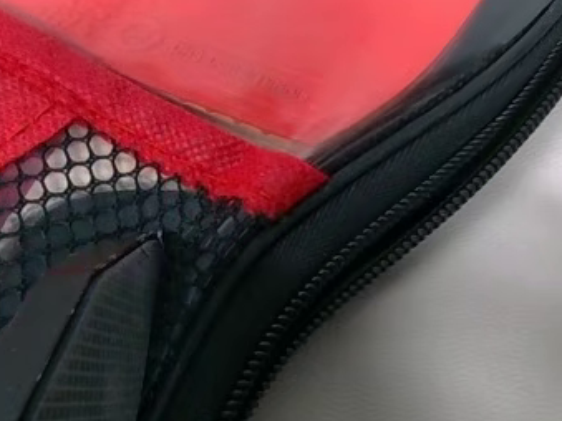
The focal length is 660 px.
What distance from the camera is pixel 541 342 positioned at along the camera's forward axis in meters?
0.107

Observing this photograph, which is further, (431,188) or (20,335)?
(431,188)

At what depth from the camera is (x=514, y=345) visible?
0.108m

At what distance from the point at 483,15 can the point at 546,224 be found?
39 mm

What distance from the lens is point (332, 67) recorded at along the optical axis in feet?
0.373

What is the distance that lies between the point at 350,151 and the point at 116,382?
49mm

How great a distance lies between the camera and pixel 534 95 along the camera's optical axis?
0.112 m

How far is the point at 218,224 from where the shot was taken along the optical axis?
9.9 centimetres

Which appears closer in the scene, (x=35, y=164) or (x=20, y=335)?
(x=20, y=335)

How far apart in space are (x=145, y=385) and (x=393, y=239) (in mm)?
45

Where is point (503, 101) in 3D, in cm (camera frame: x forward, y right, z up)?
(11.0, 3.8, 1.9)

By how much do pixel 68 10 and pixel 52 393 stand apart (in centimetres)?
8.7

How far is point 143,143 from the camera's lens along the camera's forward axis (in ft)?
0.353

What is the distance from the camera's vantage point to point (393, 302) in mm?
111

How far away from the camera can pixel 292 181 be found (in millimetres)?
99

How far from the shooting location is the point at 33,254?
10.2 cm

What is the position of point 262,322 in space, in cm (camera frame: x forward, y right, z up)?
(9.9, -0.3, -1.7)

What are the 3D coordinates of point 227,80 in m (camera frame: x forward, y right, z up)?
(0.116, -0.009, 0.023)

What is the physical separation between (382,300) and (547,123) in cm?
4.3

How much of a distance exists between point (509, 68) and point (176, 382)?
0.245 feet

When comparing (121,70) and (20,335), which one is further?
(121,70)
